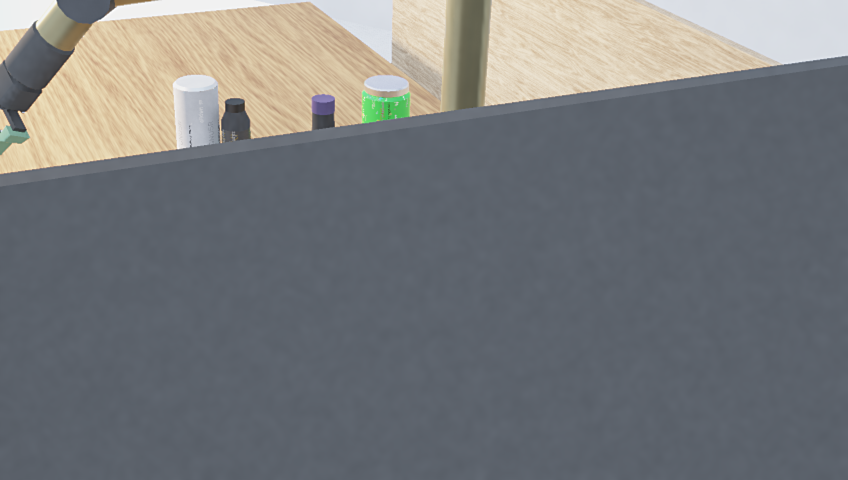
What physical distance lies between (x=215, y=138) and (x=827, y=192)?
1011 millimetres

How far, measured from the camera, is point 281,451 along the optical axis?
0.928 meters

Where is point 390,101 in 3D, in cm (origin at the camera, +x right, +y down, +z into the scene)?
(-5.7, -23.5, 201.2)

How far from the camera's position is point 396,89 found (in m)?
2.010

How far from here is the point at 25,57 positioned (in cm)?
121.2

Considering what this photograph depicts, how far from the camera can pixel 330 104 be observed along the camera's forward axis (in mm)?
1510

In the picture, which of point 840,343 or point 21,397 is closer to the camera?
point 21,397

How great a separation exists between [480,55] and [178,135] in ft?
2.529

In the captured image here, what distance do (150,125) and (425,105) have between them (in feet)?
1.754

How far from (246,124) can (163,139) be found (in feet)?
1.386

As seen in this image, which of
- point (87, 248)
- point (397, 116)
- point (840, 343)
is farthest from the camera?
point (397, 116)

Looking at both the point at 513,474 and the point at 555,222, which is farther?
the point at 513,474

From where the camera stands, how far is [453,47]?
1.159 metres

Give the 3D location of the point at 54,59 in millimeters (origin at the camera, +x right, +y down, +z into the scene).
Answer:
(-379, -185, 1215)

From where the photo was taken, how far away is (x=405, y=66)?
3.083 meters

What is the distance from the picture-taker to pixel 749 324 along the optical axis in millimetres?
1103

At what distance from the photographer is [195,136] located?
1789 mm

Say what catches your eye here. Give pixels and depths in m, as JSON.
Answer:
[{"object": "can", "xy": [196, 111], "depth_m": 1.771}]
